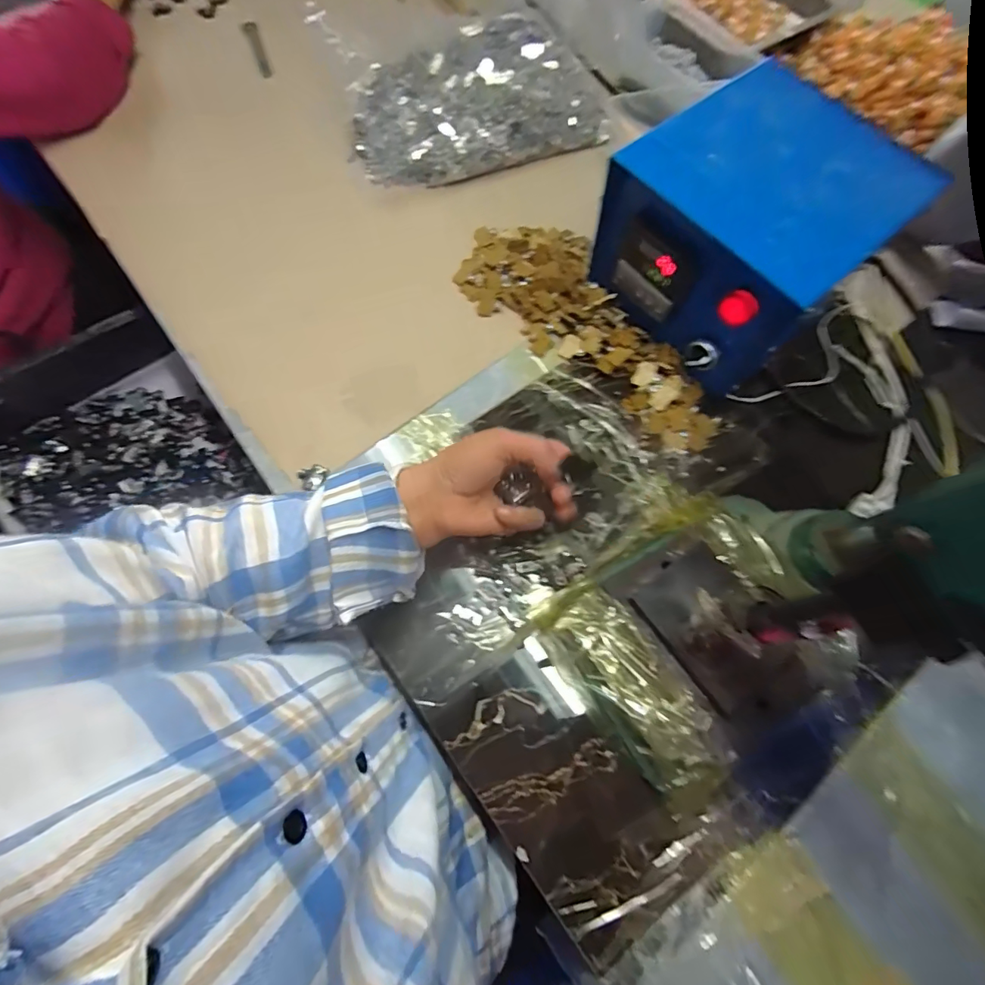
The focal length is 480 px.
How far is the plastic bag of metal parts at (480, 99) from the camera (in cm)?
55.7
